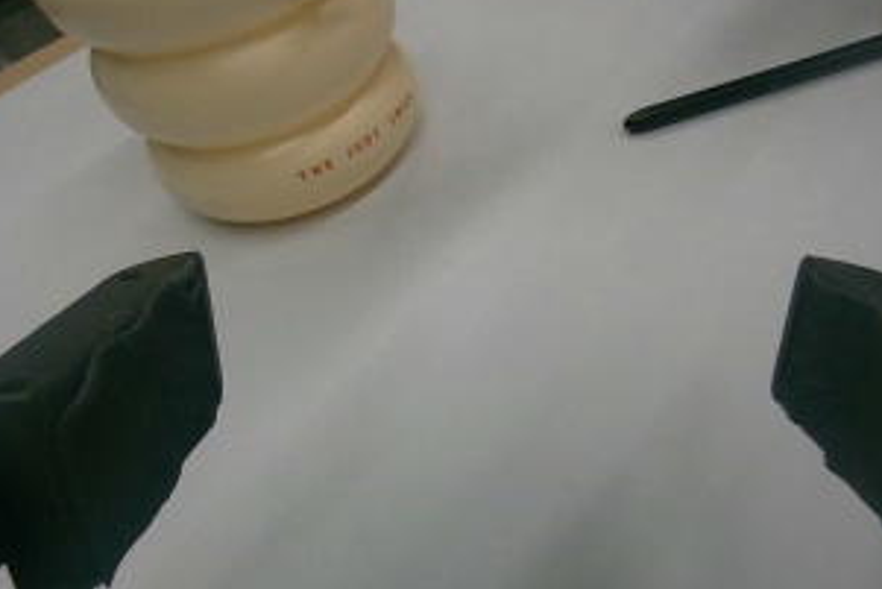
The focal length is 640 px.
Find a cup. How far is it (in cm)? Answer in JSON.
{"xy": [259, 92], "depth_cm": 18.3}
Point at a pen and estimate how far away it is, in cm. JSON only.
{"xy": [772, 83], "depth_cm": 21.6}
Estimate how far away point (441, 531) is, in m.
0.141
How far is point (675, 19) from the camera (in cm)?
26.1
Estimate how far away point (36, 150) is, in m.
0.300
